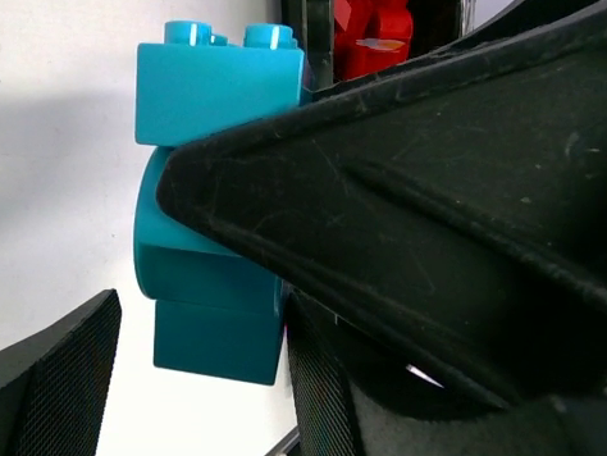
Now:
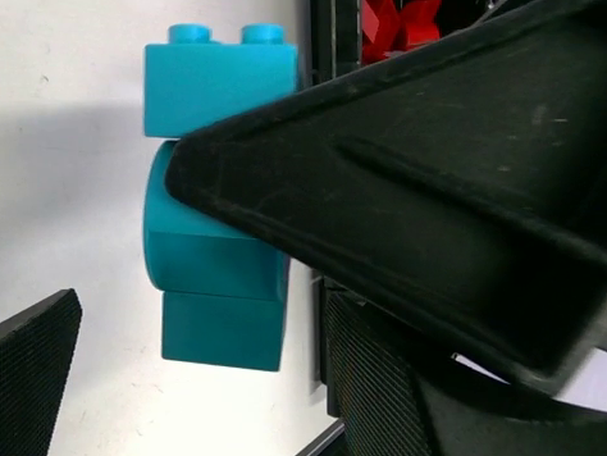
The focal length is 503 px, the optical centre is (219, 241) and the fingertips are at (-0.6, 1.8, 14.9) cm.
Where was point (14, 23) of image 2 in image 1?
out of view
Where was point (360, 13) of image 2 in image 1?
[332, 0]
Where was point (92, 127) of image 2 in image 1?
[52, 130]
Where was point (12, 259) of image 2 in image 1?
out of view
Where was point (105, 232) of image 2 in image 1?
[68, 239]
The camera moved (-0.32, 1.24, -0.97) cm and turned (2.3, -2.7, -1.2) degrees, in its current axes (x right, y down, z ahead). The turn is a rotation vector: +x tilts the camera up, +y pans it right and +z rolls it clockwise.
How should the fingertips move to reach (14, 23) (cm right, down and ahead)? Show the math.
Match in image 1: out of view, so can't triangulate
Estimated depth ≈ 20.9 cm
Right of the camera ≈ -8.6 cm
Down from the camera ≈ -9.2 cm
Offset = (right, down, depth) - fingertips = (-8.6, -9.2, 20.9) - (-0.6, 1.8, 14.9) = (-8.0, -11.0, 6.0) cm
Would the fingertips close on that exact spot? no
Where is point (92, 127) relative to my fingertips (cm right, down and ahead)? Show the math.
Match in image 1: (52, 130)
Lens distortion: small
Corrected for the turn = (52, 130) rotated by (-2.3, 2.7, 1.2) degrees = (81, 149)
Shift in y = 149 - 127 = 22 px
Pixels from centre = 149 - 241 = -92 px
Depth = (focal length × move down - pixels from centre × move ahead) / shift = (503 × 1.24 - (-92) × (-0.97)) / 22 = (623.72 - 89.24) / 22 = 534.48 / 22 = 24.3 cm
Right of the camera = (x - centre x) × depth / focal length = (92 - 219) × 24.3 / 503 = -6.1 cm
Down from the camera = (y - centre y) × depth / focal length = (127 - 241) × 24.3 / 503 = -5.5 cm
Offset = (right, down, depth) - fingertips = (-6.1, -5.5, 24.3) - (-0.6, 1.8, 14.9) = (-5.5, -7.3, 9.4) cm
Would the fingertips close on that exact spot? no
